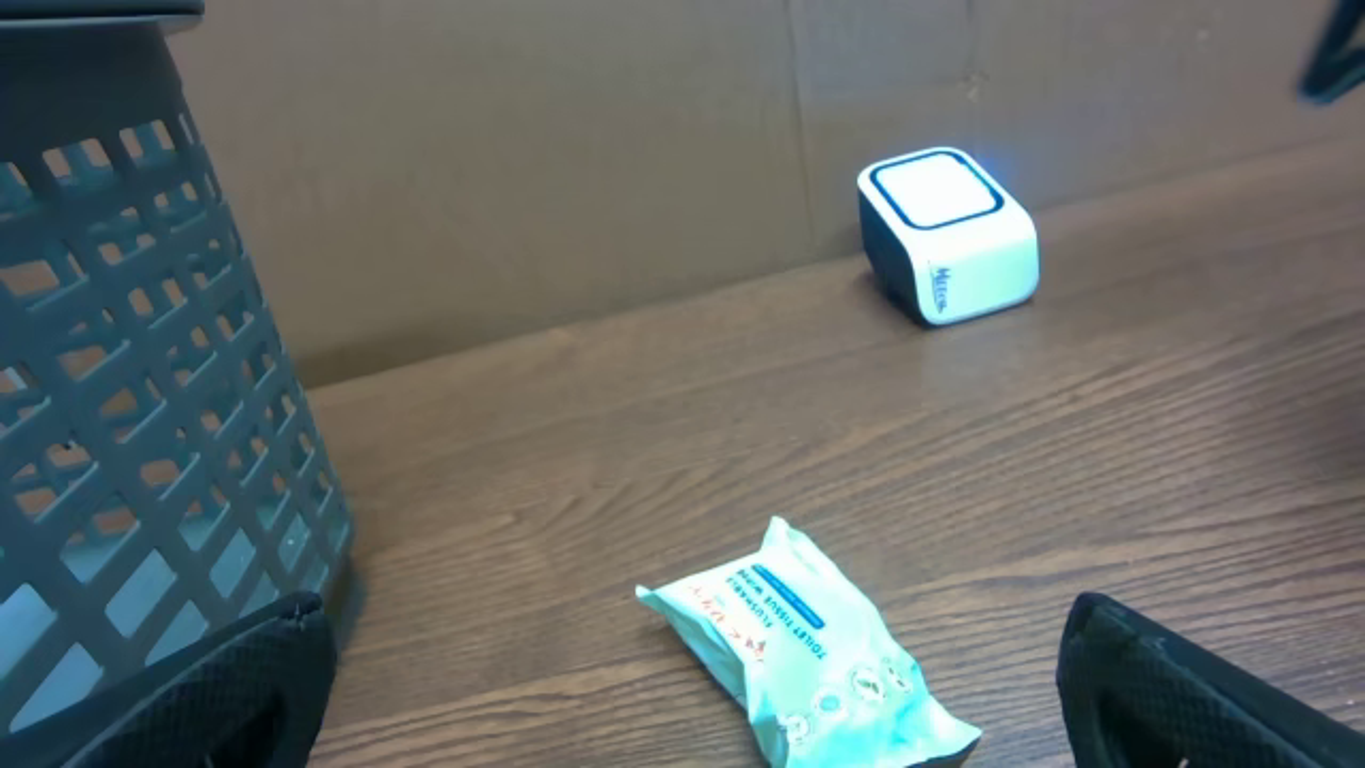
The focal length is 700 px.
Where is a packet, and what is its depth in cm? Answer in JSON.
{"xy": [775, 619], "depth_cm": 26.0}
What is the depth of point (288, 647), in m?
0.085
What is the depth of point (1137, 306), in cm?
44.9
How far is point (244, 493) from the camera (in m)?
0.263
